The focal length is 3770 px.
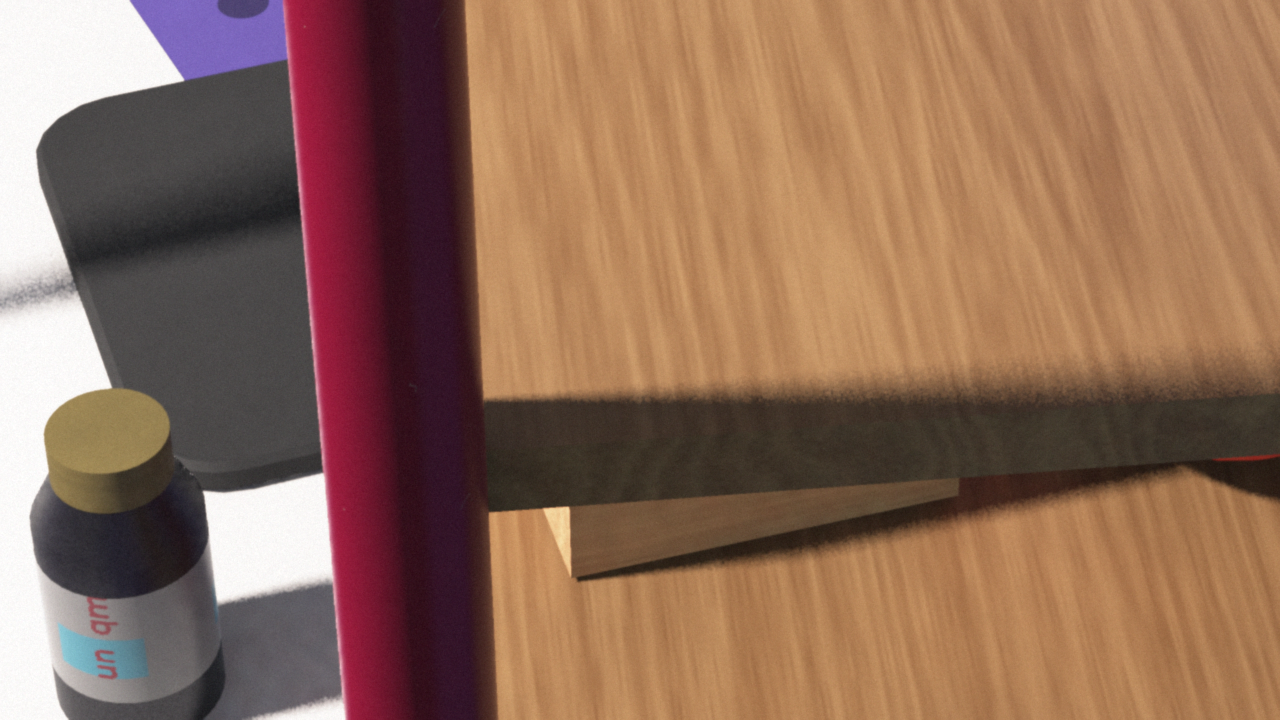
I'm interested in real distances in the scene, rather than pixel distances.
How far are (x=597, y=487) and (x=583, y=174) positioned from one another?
0.056m

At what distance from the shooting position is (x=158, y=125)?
3.638 feet

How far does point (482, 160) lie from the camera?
0.532 metres

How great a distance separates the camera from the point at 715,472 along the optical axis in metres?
0.493

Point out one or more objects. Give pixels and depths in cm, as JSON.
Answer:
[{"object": "bottle", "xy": [125, 565], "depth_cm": 89.9}]

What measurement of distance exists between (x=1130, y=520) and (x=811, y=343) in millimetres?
240

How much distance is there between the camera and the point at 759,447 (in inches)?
19.34

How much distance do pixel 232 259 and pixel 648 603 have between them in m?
0.377

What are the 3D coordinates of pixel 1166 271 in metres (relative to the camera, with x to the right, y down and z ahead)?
(0.072, -0.012, 0.513)

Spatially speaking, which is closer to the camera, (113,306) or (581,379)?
(581,379)

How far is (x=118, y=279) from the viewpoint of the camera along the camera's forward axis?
105.7cm

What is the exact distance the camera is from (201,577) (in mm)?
919

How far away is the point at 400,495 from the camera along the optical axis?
1.562ft

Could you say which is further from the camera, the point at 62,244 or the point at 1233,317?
the point at 62,244

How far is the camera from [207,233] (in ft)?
3.516

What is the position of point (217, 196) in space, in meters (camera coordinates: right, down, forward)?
(-0.121, -0.047, 1.084)

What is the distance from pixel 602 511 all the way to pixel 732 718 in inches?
1.86
